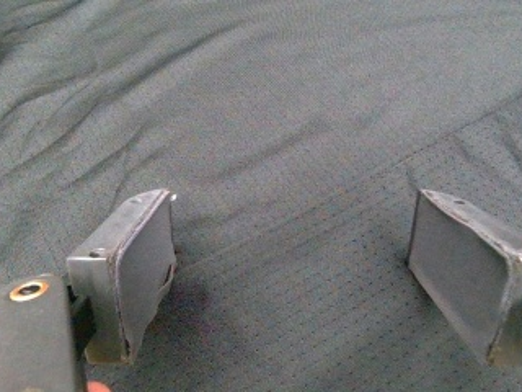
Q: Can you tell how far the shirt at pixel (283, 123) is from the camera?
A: The camera is 0.158 metres from the shirt at pixel (283, 123).
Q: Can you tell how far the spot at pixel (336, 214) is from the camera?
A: The camera is 0.139 metres from the spot at pixel (336, 214).
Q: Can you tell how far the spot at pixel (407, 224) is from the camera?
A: The camera is 0.134 metres from the spot at pixel (407, 224).
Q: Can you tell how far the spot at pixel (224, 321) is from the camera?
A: The camera is 0.122 metres from the spot at pixel (224, 321).
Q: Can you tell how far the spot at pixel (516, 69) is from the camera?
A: The camera is 0.169 metres from the spot at pixel (516, 69).
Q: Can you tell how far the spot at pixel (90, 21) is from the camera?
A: The camera is 0.181 metres from the spot at pixel (90, 21).
